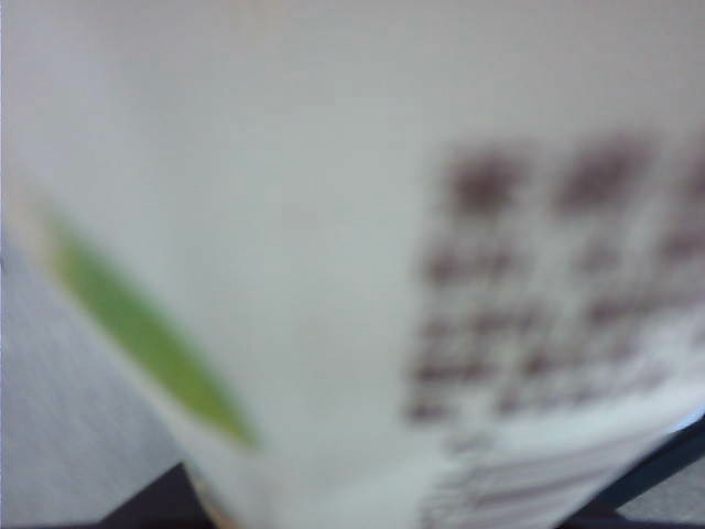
[request] distance from camera to point x=207, y=294 in cm? Just the number.
[reply] 7.8
[request] distance from camera to point x=240, y=228 in cm? Just the number.
[reply] 7.1
[request] distance from camera to point x=102, y=451 in cm? Just the number.
[reply] 29.0
[request] distance from camera to point x=106, y=222 in cm? Just the number.
[reply] 8.7
[request] distance from camera to point x=240, y=462 in cm? Just the number.
[reply] 8.1
[request] distance from camera to point x=179, y=471 in cm? Just the number.
[reply] 8.7
